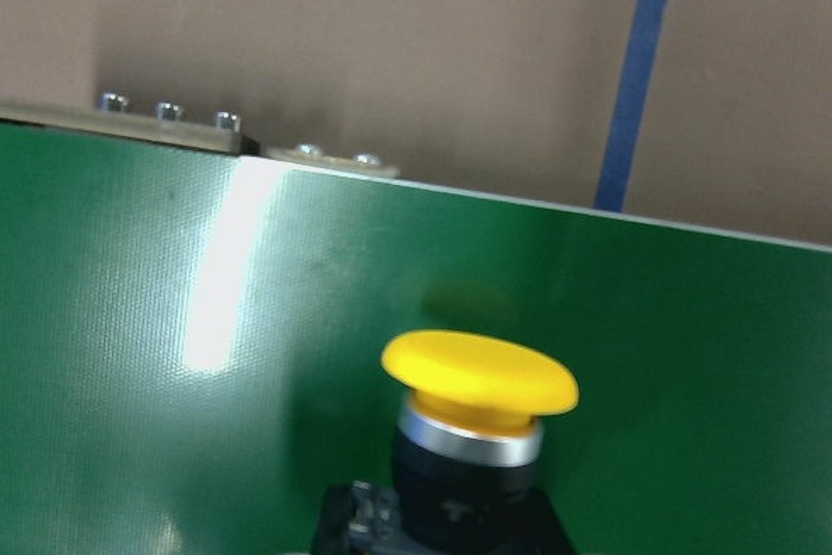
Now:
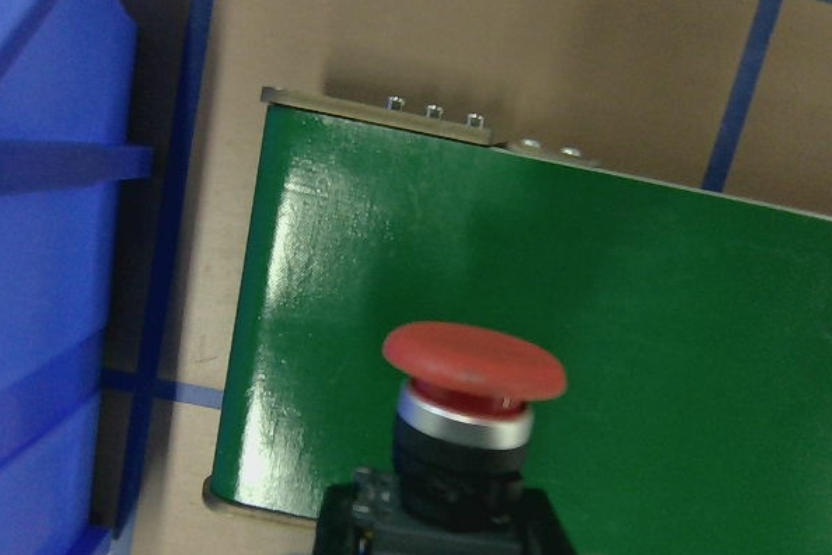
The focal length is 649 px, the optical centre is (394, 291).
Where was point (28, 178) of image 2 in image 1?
out of view
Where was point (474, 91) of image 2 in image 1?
[286, 97]
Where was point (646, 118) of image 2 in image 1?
[512, 122]
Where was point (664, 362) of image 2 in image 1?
hidden
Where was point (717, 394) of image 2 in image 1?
[604, 497]
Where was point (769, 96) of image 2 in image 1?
[670, 87]
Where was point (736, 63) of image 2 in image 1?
[622, 48]
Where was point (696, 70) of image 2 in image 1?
[572, 59]
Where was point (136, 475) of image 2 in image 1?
out of view
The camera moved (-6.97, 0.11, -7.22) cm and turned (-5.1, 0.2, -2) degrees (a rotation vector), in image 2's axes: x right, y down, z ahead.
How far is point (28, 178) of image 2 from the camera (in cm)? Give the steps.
Same point in image 1: out of view, so can't triangulate
Depth ≈ 19.9 cm
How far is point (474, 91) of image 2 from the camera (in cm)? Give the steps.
Same point in image 1: (286, 97)
Lens distortion: small
Corrected for the turn = (286, 97) rotated by (5.1, -0.2, 2) degrees = (288, 28)
Shift in x = 288 - 474 = -186 px
Pixels from centre = 288 - 394 = -106 px
Depth = (focal length * move right - pixels from centre * move ahead) / shift = (649 * (-6.97) - (-106) * (-7.22)) / (-186) = (-4523.53 - 765.32) / (-186) = -5288.85 / (-186) = 28.4 cm
